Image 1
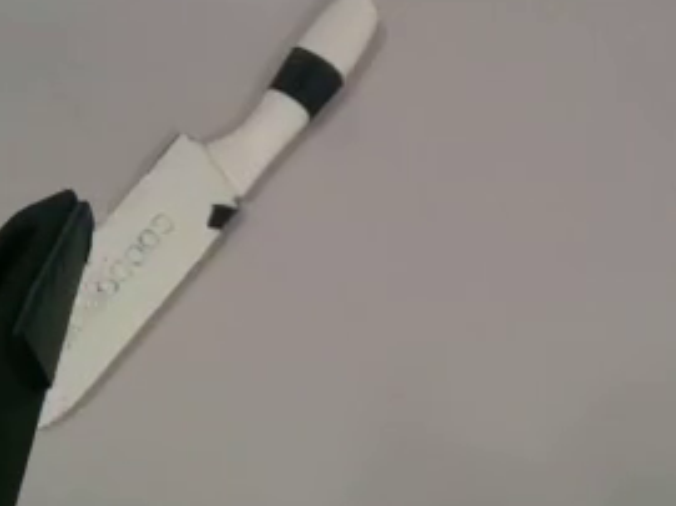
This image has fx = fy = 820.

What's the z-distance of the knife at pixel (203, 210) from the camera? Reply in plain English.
It's roughly 33.9 cm from the lens.

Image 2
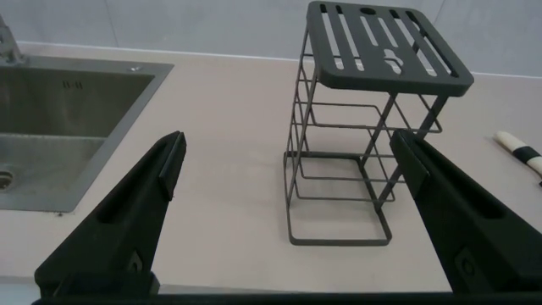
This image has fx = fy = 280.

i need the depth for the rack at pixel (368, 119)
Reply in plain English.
About 50.3 cm.

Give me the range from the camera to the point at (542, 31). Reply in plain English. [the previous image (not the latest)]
I'd estimate 37.8 cm.

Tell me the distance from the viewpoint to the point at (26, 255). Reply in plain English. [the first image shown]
That's 10.8 cm.

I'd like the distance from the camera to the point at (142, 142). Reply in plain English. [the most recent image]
About 40.4 cm.

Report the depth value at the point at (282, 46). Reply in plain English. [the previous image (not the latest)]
The depth is 35.7 cm.

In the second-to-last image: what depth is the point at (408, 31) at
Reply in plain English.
Depth: 36.8 cm.

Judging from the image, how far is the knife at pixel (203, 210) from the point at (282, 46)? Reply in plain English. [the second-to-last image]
roughly 8.2 cm

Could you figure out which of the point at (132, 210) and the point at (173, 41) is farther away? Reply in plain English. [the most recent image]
Probably the point at (173, 41).

